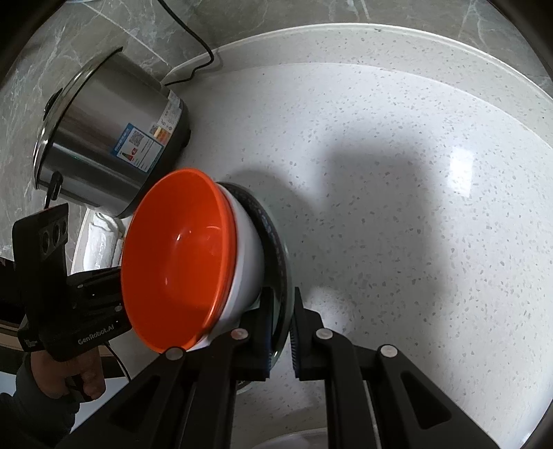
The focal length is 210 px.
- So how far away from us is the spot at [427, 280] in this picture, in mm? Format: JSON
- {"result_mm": 114}
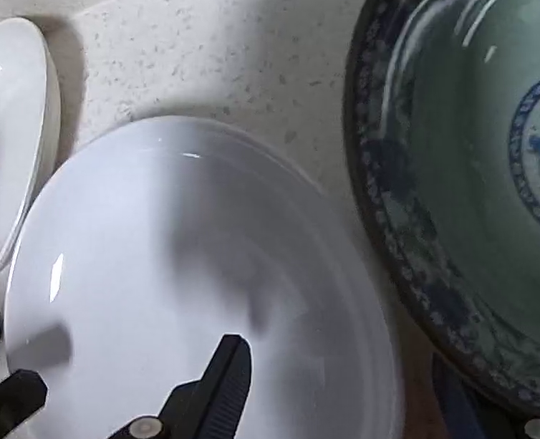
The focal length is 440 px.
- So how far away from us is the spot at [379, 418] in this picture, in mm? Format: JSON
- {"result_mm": 120}
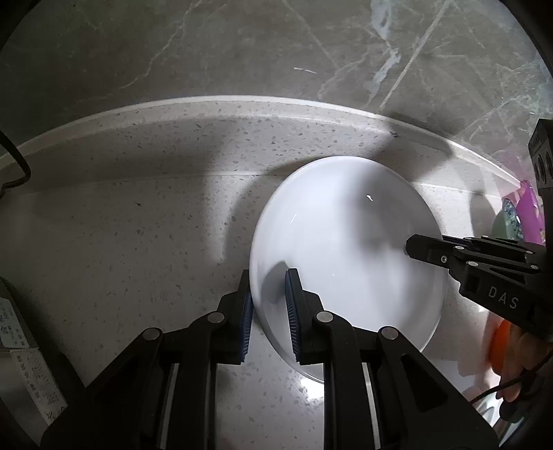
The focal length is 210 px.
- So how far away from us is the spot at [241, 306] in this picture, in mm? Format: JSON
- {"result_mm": 84}
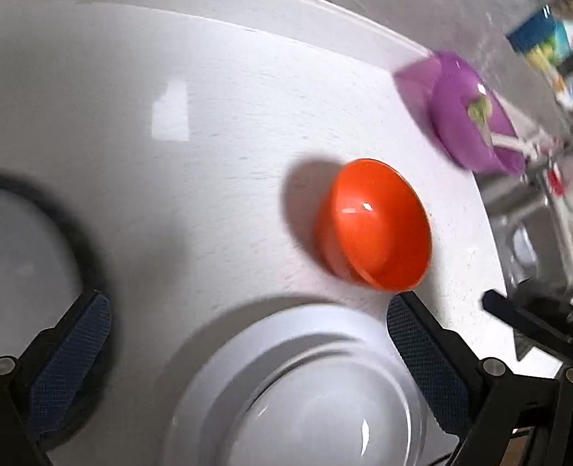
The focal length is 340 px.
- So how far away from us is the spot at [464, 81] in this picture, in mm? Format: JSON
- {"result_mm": 443}
